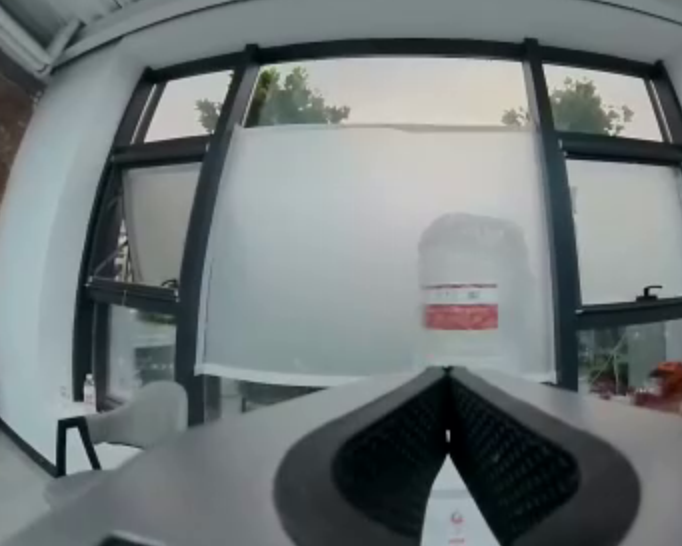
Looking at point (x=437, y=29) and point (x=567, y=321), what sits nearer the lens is point (x=567, y=321).
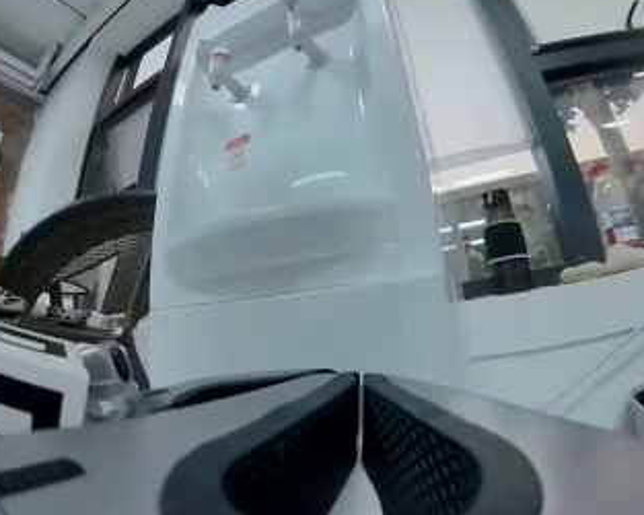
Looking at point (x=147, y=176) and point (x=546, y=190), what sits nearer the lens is point (x=546, y=190).
